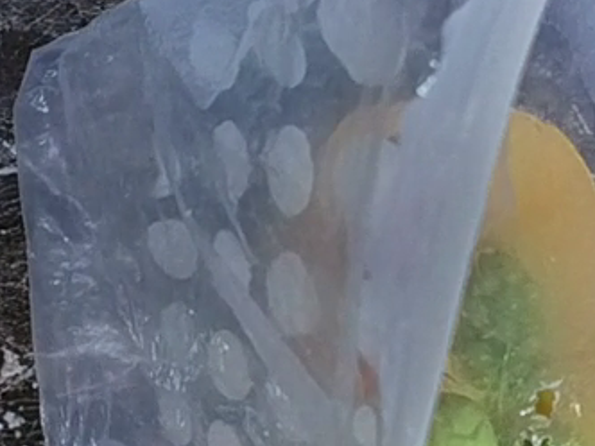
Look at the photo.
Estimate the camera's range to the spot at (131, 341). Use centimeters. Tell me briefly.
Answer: Depth: 21.6 cm.
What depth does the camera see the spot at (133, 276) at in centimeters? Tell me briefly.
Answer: 21.9 cm, roughly.
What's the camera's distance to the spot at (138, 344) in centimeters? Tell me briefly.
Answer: Approximately 21.3 cm.
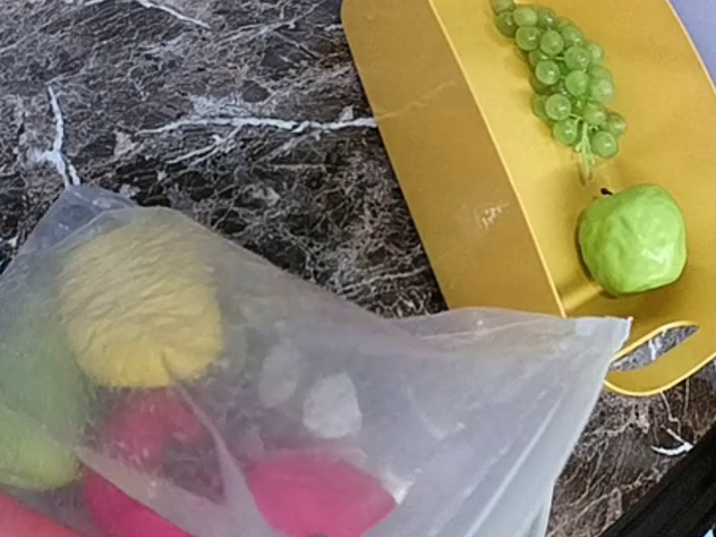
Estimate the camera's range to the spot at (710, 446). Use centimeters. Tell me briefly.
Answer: Depth: 39.4 cm.
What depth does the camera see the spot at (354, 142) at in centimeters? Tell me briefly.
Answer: 32.9 cm, roughly.
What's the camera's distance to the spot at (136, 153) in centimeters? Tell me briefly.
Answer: Approximately 28.2 cm.
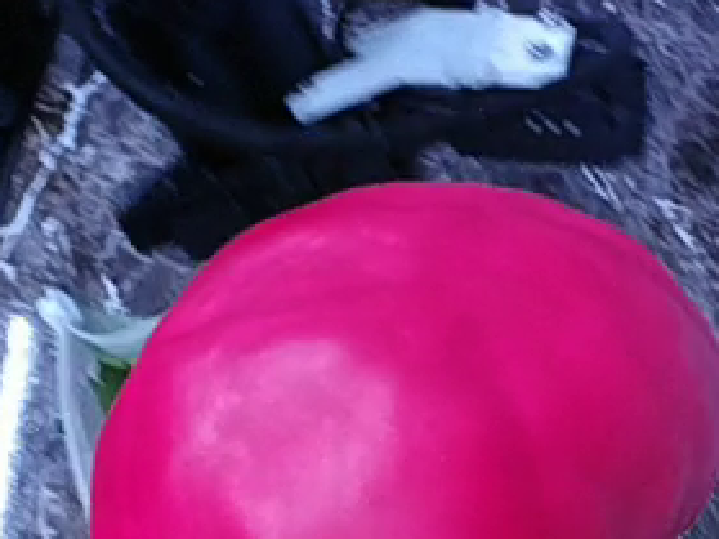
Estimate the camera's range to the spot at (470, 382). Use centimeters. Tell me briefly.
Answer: Depth: 7.3 cm.
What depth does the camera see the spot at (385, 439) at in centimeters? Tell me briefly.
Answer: 7.0 cm, roughly.
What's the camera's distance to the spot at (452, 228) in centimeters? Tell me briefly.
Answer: Approximately 8.5 cm.
